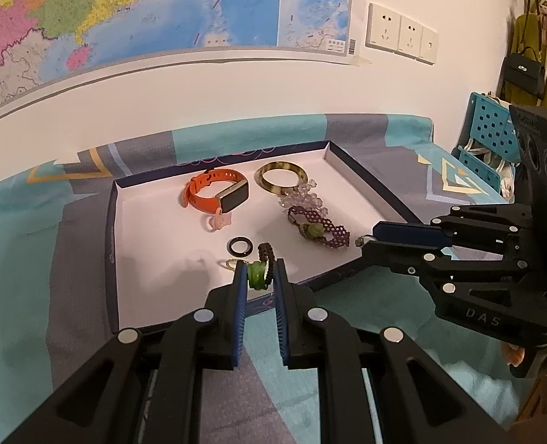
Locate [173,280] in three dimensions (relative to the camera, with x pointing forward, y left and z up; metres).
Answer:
(0.198, 0.085, -0.051)

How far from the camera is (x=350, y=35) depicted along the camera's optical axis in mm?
320

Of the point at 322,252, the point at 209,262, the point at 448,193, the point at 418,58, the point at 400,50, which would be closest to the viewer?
the point at 209,262

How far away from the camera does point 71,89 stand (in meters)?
0.205

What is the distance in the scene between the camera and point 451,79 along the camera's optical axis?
1.596 ft

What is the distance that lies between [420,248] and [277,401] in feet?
0.447

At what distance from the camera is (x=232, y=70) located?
0.296 metres

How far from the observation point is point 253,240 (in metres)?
0.238

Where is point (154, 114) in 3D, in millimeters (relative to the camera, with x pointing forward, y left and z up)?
(288, 161, 145)

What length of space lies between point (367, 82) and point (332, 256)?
0.361m

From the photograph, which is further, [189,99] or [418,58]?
[418,58]

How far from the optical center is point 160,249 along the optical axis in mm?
218

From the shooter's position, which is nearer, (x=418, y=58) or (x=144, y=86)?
(x=144, y=86)

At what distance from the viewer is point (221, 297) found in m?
0.091

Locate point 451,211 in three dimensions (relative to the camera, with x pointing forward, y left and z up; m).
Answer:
(0.159, -0.140, 0.005)

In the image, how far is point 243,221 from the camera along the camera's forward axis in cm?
25.6

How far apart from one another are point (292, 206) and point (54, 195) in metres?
0.338

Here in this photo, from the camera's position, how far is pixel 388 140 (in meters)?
0.489

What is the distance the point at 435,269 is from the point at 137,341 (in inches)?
5.56

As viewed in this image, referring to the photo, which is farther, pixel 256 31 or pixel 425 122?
pixel 425 122

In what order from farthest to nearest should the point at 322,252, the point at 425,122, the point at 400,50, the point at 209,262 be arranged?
1. the point at 425,122
2. the point at 400,50
3. the point at 322,252
4. the point at 209,262

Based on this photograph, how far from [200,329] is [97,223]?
236 mm

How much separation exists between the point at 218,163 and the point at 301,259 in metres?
0.154
